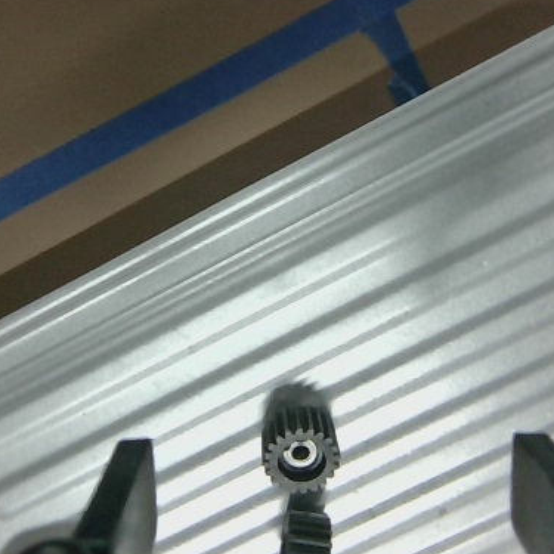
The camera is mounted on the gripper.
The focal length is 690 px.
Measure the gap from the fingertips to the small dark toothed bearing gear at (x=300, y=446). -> 1.4 in
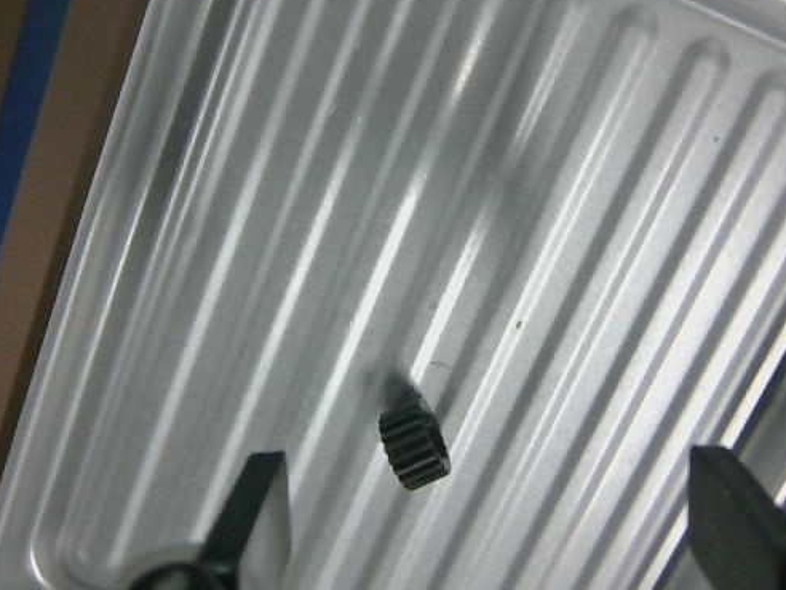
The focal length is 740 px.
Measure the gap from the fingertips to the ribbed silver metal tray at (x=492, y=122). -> 3.3 in
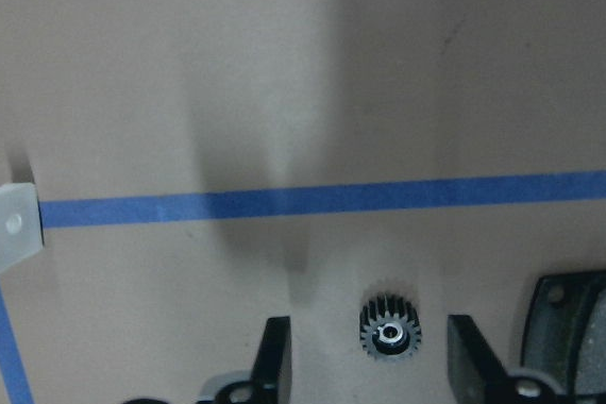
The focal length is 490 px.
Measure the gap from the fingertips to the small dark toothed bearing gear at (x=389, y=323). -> 0.6 in
